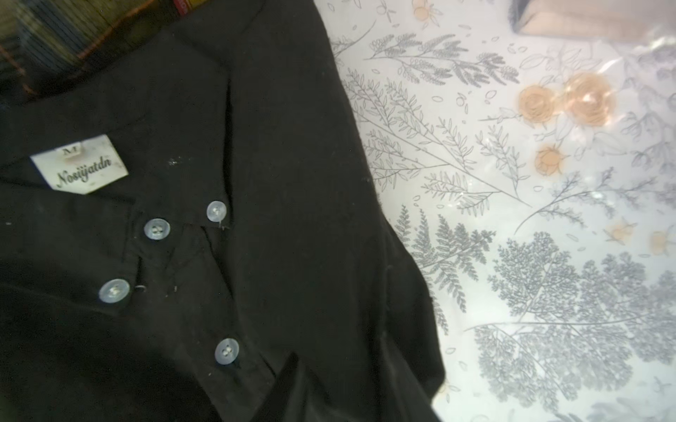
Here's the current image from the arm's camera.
Prompt: What depth does the camera see the surface at [102, 243] at in metres? A rough figure will do.
Response: About 0.13 meters

Prompt: So how far away from us is the surface at [124, 234] in this picture in metres? A rough figure will do.
Response: About 0.14 meters

Prompt: Straight-line distance, the black shirt at [255, 219] to the surface at [124, 234] in metres? A rough figure will do.
Response: About 0.08 meters

Prompt: In this picture, how far from the camera is the black shirt at [255, 219] in metres? A rough figure will do.
Response: About 0.13 meters

Prompt: farther from camera: the surface at [232, 100] or the surface at [267, 384]?
Response: The surface at [232, 100]

Prompt: please estimate depth for the surface at [485, 59]
(Unit: metres) A rough figure will do.
Response: About 0.17 meters

